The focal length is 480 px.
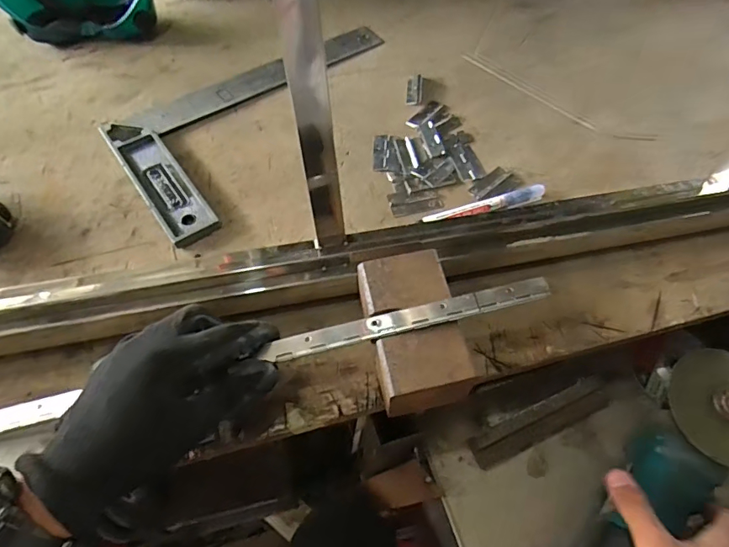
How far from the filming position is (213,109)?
554mm

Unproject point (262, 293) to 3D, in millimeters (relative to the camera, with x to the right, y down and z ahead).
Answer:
(-84, 17, 405)

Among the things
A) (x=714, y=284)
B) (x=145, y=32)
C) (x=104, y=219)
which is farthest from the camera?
(x=145, y=32)

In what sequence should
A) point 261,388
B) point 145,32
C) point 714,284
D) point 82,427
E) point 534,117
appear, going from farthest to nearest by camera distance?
point 145,32
point 534,117
point 714,284
point 261,388
point 82,427

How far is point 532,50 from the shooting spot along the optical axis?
2.009ft

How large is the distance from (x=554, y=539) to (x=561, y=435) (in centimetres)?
9.4

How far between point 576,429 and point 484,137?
326 mm

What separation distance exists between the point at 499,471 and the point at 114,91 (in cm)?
59.5

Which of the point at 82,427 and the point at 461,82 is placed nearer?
the point at 82,427

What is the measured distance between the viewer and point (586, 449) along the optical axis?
46.0 cm

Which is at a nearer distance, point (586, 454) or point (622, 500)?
point (622, 500)

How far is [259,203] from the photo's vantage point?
48.6cm

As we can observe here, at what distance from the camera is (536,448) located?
0.463 metres

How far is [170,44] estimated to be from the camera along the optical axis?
2.039 feet

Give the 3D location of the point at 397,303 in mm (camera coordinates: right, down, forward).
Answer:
(25, 22, 352)

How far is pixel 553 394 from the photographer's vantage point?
1.541 feet

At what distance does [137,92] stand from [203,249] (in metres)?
0.247

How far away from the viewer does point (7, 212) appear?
0.467 meters

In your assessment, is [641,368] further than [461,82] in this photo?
No

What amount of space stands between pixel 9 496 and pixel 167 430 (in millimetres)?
80

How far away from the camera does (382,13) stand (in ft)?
2.161

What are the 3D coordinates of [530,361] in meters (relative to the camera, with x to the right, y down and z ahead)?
(0.141, 0.074, 0.393)

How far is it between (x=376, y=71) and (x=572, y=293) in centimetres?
36.6
